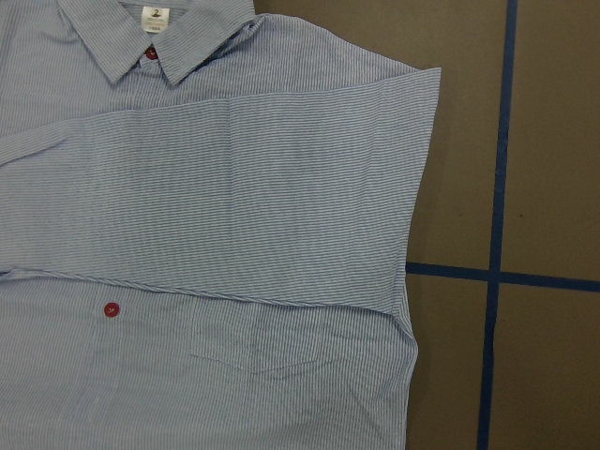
The width of the chest pocket is 2.3 in.
The actual length of the chest pocket is close to 4.4 in.
From the lens, the chest pocket is about 14.6 in away.
